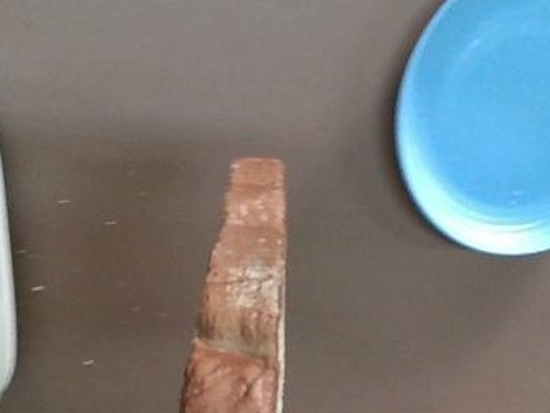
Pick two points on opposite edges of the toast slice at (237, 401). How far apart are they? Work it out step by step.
Physical size: about 1.8 cm
Opposite edges: (181, 399), (282, 404)
Size in the image = sqrt((282 - 181)^2 + (404 - 399)^2) = 101 px
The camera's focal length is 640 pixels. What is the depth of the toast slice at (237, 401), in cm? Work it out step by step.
Distance = focal length * physical size / size in the image = 640 * 1.8 / 101 = 11.4 cm
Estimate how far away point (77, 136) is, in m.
0.394
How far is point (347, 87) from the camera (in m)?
0.413
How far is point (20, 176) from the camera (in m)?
0.397
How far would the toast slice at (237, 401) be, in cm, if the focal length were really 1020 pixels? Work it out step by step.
Distance = focal length * physical size / size in the image = 1020 * 1.8 / 101 = 18.2 cm
